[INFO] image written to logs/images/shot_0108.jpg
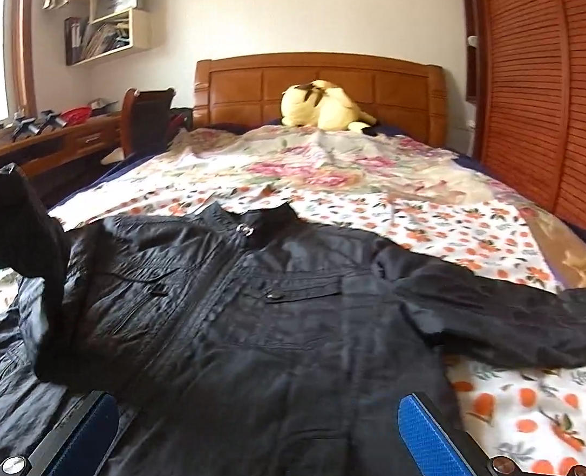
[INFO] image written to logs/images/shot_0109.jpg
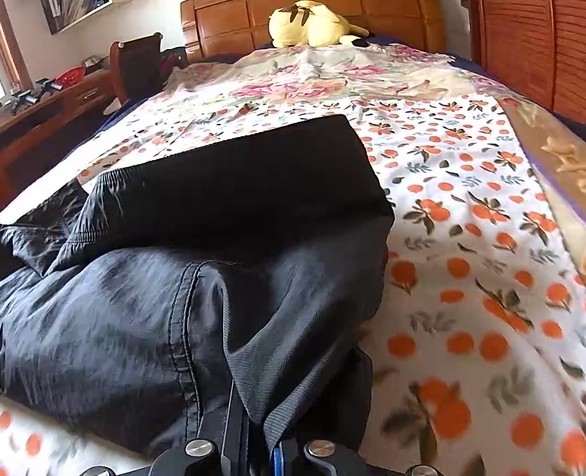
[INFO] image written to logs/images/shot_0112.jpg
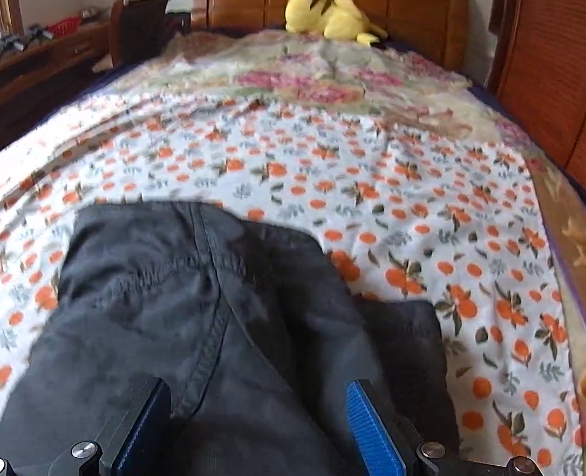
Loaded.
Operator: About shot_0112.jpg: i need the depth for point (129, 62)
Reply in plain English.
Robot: In camera coordinates, point (129, 62) has a depth of 47.3 inches.
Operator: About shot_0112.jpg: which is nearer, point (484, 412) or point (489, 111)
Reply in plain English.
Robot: Of point (484, 412) and point (489, 111), nearest the camera position is point (484, 412).
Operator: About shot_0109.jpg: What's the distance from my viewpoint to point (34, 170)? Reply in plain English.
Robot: Seen from the camera, point (34, 170) lies at a depth of 49.1 inches.
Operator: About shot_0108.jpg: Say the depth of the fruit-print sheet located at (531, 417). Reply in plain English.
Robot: Measured from the camera, the fruit-print sheet located at (531, 417) is 8.0 inches away.
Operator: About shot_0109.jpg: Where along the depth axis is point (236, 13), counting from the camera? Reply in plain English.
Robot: Point (236, 13) is at a depth of 63.4 inches.
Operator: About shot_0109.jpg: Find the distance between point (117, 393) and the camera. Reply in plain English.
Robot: The estimated depth of point (117, 393) from the camera is 5.4 inches.
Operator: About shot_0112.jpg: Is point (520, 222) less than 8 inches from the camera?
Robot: no
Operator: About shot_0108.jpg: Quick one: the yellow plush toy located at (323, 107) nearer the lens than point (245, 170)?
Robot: no
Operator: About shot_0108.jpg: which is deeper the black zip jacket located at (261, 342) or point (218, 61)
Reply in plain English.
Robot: Of the black zip jacket located at (261, 342) and point (218, 61), the more remote from the camera is point (218, 61).
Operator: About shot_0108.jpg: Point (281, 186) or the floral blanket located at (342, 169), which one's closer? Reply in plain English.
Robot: Of the floral blanket located at (342, 169) and point (281, 186), the one in front from the camera's view is point (281, 186).
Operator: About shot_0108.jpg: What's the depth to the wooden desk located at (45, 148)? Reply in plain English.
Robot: From the look of it, the wooden desk located at (45, 148) is 47.9 inches from the camera.
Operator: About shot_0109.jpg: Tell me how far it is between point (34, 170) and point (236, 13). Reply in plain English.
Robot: Point (34, 170) and point (236, 13) are 54.2 inches apart.
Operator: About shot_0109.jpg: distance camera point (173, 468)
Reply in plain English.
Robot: Point (173, 468) has a depth from the camera of 2.4 inches.
